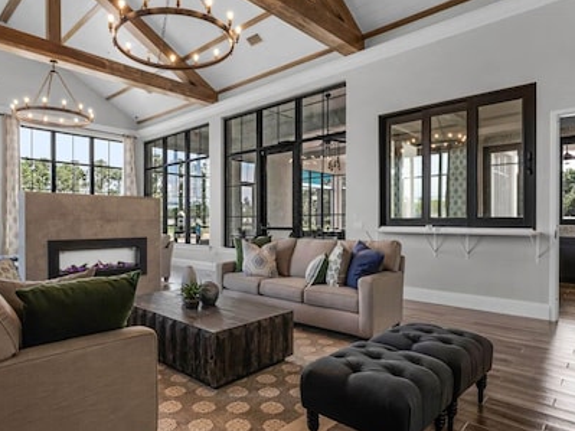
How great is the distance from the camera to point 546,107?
500cm

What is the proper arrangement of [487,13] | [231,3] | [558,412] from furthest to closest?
[231,3], [487,13], [558,412]

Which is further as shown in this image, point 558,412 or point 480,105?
point 480,105

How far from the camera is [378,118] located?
6212 mm

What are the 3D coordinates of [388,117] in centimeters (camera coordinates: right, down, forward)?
(138, -140, 617)

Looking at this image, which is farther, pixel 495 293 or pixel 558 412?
pixel 495 293

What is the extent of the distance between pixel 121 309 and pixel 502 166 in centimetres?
494

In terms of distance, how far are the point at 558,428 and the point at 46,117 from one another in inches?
377

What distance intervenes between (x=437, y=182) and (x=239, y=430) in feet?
14.9

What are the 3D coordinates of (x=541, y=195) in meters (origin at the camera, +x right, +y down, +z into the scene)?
(2.76, -0.22, 5.06)

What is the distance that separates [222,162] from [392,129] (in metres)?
3.68

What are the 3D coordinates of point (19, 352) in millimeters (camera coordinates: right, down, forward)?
(-1059, 542, 1457)

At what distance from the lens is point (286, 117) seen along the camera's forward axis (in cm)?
759

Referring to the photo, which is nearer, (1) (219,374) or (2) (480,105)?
(1) (219,374)

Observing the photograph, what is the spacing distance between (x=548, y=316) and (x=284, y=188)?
4.26 metres

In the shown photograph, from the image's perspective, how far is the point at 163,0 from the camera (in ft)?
21.2

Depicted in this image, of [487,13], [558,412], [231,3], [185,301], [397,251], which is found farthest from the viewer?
[231,3]

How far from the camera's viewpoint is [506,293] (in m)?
5.24

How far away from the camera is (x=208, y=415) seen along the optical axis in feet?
7.54

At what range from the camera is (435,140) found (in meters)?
5.80

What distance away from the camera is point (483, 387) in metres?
2.65

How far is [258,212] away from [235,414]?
5748 mm

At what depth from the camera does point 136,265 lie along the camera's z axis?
5.83 metres
